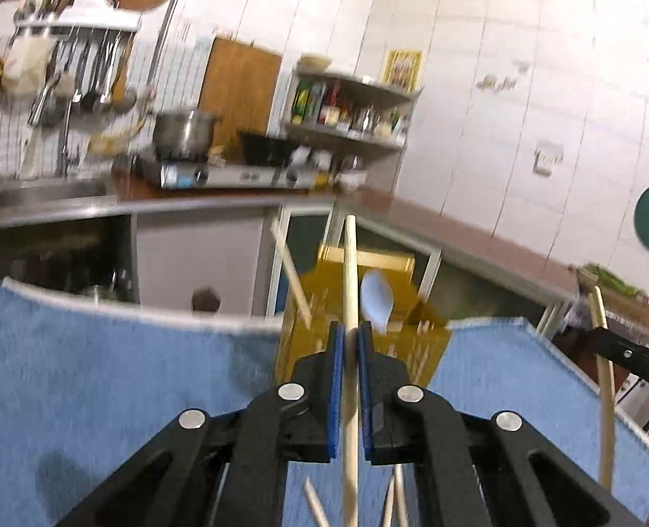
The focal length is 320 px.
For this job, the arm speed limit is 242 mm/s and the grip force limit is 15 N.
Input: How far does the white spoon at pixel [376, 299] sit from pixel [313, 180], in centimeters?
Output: 115.4 centimetres.
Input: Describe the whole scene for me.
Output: A black gripper is working over a blue cloth in a kitchen, with a yellow container and several pale wooden sticks in front of it. Behind the cloth is a counter with a sink, a stove with a metal pot and a dark pan, and utensils hanging on the wall. Corner shelves hold bottles and jars against white tiled walls.
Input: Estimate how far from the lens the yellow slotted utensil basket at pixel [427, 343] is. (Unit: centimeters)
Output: 27.9 centimetres.
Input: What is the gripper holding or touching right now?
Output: A pale wooden stick.
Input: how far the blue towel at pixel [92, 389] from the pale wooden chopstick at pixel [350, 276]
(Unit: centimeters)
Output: 31.0 centimetres.
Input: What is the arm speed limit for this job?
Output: The arm speed limit is 242 mm/s.
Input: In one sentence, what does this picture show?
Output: It shows a gripper's view of a kitchen, with a stick between its jaws and a yellow container on a blue cloth ahead.
